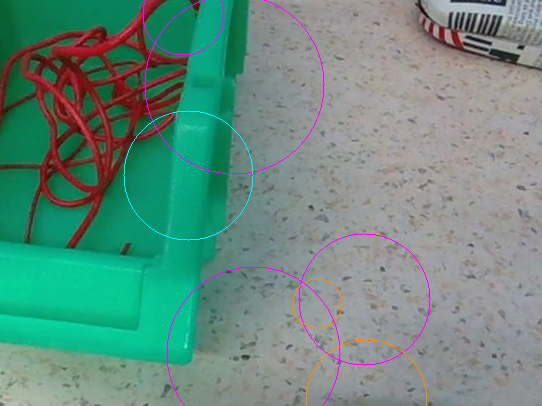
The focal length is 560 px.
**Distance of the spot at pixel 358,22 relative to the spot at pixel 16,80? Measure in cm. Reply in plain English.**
Looks like 19.3 cm.

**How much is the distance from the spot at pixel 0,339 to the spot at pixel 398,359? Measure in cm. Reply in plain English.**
12.3 cm or so.

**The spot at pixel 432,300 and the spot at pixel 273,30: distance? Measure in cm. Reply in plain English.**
I get 18.7 cm.

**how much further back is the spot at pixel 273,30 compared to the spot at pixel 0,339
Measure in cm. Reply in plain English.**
About 17.3 cm.

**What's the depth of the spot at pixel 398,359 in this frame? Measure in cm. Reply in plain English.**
Depth: 18.6 cm.

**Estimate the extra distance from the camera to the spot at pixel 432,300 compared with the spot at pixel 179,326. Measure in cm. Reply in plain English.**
Approximately 5.7 cm.

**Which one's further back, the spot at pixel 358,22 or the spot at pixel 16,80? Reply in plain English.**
I think the spot at pixel 358,22.

